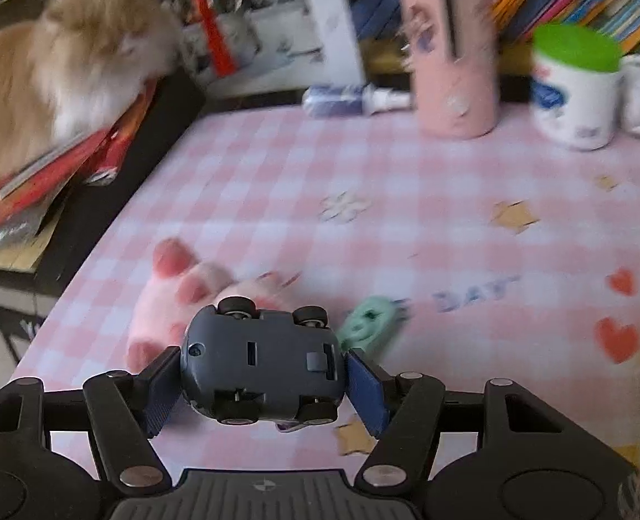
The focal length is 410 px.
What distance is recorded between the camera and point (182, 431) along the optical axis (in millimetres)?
232

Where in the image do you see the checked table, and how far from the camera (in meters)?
(443, 178), 0.342 meters

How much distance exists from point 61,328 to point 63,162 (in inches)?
7.86

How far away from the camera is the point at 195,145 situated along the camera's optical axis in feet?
1.555

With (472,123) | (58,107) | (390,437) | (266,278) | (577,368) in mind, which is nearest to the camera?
(390,437)

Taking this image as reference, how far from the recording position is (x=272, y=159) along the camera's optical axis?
1.355ft

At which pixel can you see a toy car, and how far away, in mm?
[263, 361], 120 mm

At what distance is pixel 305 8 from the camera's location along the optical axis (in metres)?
0.535

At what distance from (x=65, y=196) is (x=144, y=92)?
16.0 centimetres

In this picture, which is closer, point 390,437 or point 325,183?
point 390,437

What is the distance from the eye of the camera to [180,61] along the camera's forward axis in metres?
0.497

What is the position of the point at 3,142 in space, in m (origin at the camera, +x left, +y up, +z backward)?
(0.406, 0.156, -0.406)

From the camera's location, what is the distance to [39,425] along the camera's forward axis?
5.9 cm

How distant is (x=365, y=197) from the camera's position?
34.6 cm

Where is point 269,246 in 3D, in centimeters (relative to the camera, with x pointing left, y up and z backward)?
(4.0, 1.1, -32.9)

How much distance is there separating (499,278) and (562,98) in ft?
0.619

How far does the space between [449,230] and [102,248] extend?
32.5 centimetres

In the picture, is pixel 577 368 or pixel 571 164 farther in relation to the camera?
pixel 571 164

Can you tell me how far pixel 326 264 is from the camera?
0.305 metres
